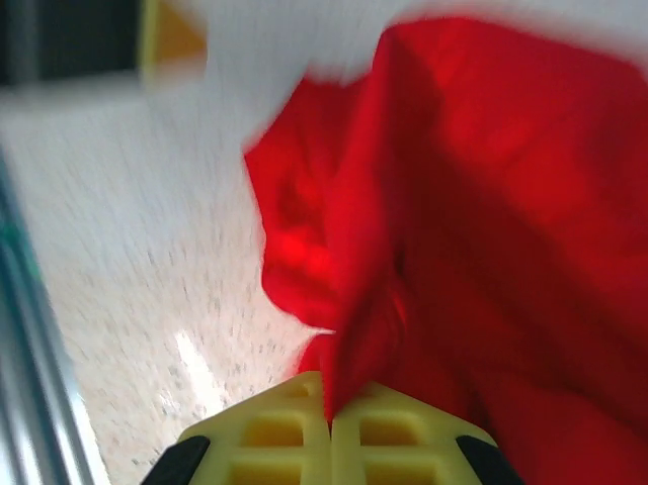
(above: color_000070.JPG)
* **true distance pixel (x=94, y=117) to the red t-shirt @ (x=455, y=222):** 33 centimeters
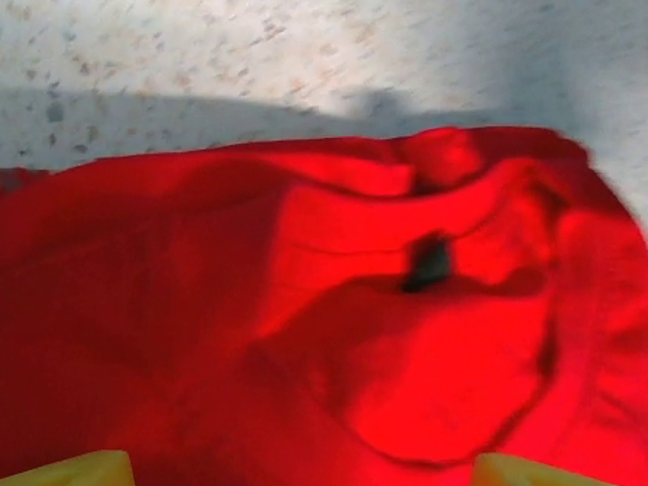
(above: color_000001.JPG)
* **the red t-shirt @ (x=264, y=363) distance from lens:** 12 centimeters
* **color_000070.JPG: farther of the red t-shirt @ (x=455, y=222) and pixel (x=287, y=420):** The red t-shirt @ (x=455, y=222)
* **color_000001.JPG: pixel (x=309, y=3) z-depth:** 19 centimeters
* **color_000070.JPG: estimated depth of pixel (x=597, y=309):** 21 centimeters
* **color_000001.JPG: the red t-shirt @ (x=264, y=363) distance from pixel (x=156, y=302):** 3 centimeters
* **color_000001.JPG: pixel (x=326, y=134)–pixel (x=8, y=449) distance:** 13 centimeters
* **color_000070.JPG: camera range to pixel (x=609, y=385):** 19 centimeters
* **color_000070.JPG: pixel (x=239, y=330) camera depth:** 27 centimeters
